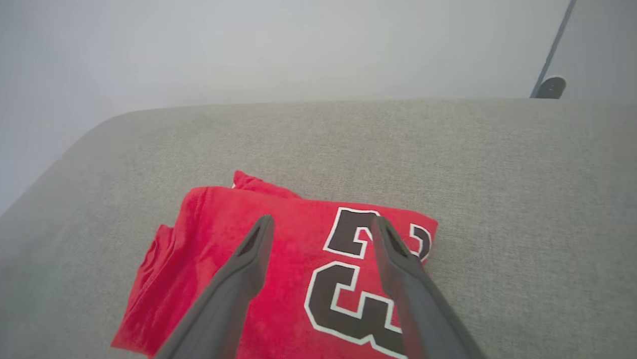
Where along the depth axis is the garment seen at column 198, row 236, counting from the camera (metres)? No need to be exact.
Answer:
0.20 metres.
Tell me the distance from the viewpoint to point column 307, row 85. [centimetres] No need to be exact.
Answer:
It's about 60 centimetres away.
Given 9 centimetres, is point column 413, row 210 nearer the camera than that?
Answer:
no
